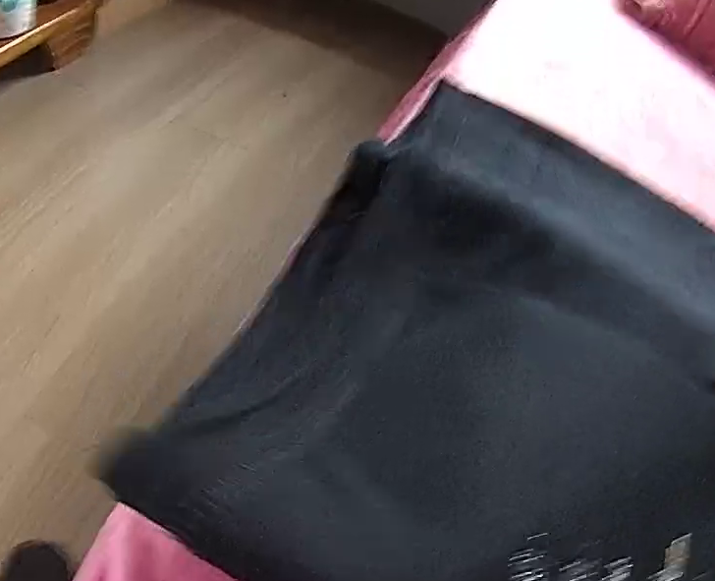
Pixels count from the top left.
**Is the distance from the camera to pixel (180, 237) smaller than the distance from the camera to pixel (138, 78)? (yes/no)**
Yes

**Is the distance from the camera to pixel (329, 181) smaller than the distance from the camera to pixel (185, 232)? (yes/no)**
No

**Is the distance from the camera to pixel (204, 18) smaller than the distance from the camera to pixel (367, 440)? (yes/no)**
No

**Camera distance of pixel (94, 107) (m)?**
Estimated at 0.953 m.

